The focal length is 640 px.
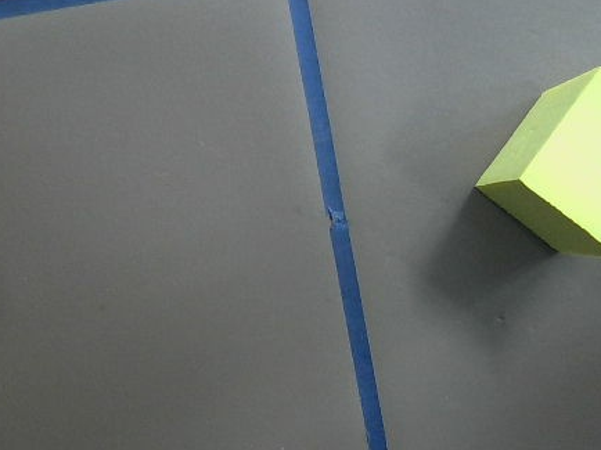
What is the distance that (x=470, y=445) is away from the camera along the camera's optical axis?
1.112 feet

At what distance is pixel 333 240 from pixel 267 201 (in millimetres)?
39

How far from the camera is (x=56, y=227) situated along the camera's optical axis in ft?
1.07

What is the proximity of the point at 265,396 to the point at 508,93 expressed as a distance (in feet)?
0.67

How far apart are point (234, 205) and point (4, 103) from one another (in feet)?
0.41

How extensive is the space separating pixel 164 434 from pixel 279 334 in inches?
3.11

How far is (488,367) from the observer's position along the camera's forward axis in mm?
340

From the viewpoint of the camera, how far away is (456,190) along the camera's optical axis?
339mm

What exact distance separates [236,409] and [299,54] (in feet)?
0.61

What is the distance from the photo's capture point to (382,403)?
0.34 m

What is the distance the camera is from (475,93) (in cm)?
34.0

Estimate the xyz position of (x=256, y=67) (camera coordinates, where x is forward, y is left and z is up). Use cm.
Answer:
(33.3, 2.2, 8.0)

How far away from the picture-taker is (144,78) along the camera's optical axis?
329mm

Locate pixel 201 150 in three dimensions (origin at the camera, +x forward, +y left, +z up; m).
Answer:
(0.331, 0.051, 0.038)

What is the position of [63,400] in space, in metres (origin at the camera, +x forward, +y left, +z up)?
(0.326, 0.122, -0.090)

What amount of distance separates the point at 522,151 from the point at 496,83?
5.3 cm

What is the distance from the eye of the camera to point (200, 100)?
1.086 ft

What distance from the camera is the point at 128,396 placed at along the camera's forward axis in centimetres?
32.8
